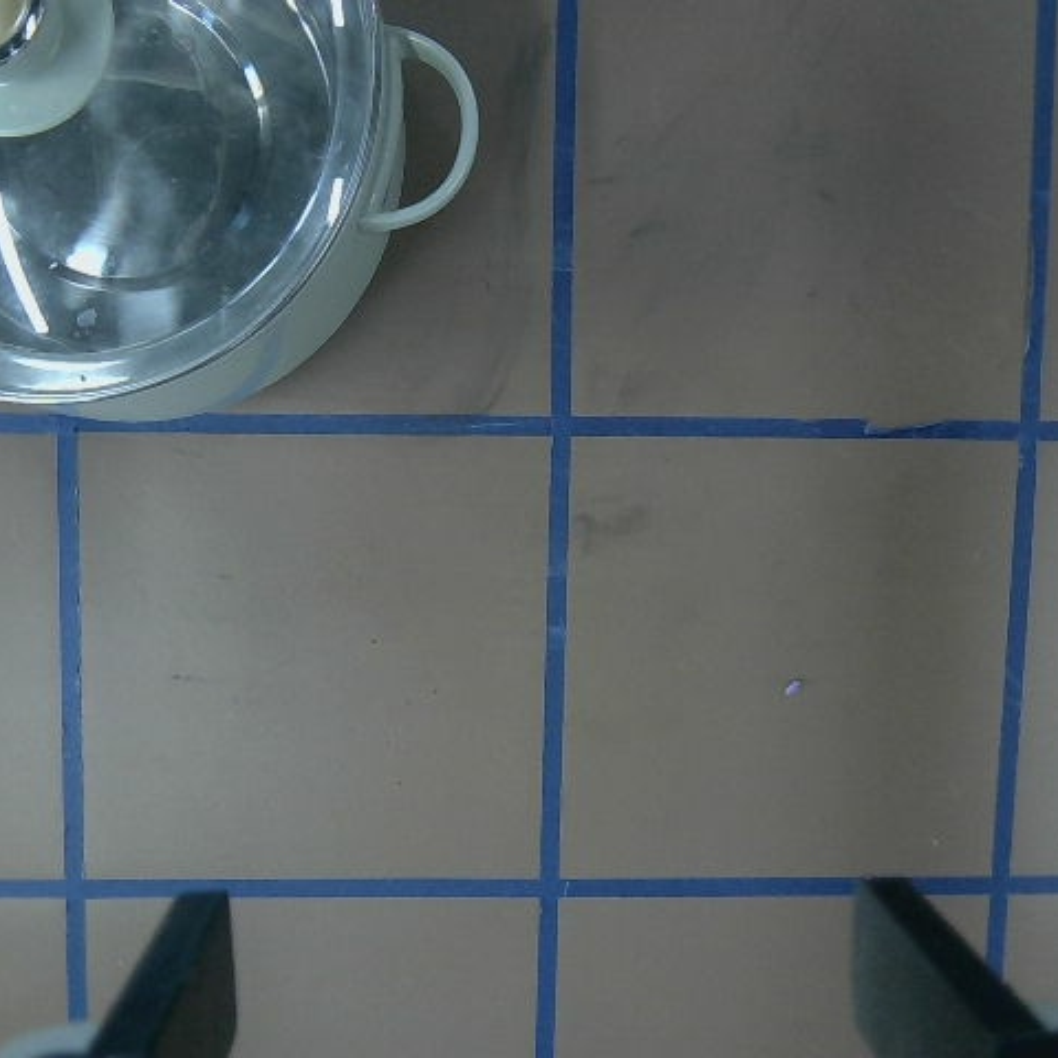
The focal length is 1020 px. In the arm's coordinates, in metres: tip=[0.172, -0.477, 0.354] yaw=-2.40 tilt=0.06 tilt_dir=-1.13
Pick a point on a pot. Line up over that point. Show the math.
Pot: at (84, 208)
Spot straight below the gripper: (474, 618)
Offset right in the image: about -0.153 m
Offset up in the image: about 0.179 m
Image right, in the arm's axes = (cos(yaw), sin(yaw)) = (cos(-2.40), sin(-2.40)) = (-0.737, -0.675)
Image up, in the arm's axes = (-sin(yaw), cos(yaw)) = (0.675, -0.737)
Move = offset right * image right + offset up * image up = -0.153 * (-0.737, -0.675) + 0.179 * (0.675, -0.737) = (0.234, -0.029) m
Goal = tip + move = (0.172, -0.477) + (0.234, -0.029) = (0.406, -0.506) m
Distance to move = sqrt(0.234^2 + (-0.029)^2) = 0.236 m
Lined up to begin with (within 0.02 m)? 0.236 >= 0.02, so no
